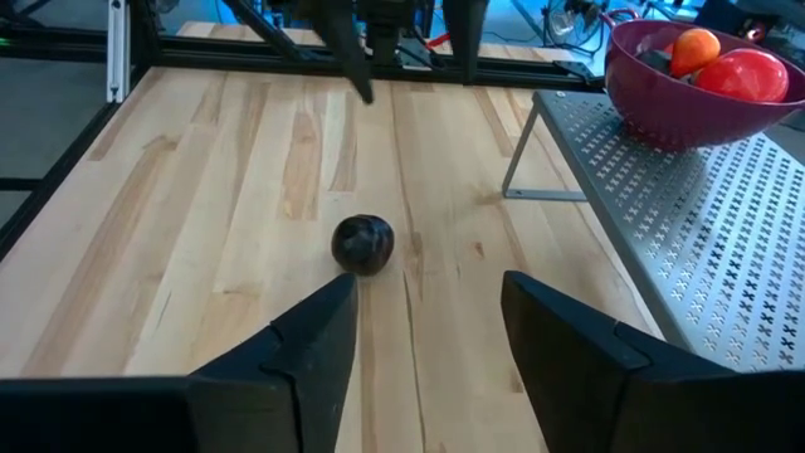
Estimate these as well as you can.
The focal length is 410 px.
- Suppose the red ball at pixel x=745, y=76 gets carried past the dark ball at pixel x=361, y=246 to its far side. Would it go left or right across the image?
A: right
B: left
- B
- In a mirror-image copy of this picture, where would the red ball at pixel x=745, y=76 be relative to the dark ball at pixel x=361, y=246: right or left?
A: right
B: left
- B
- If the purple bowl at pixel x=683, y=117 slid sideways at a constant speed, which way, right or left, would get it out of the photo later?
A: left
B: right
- A
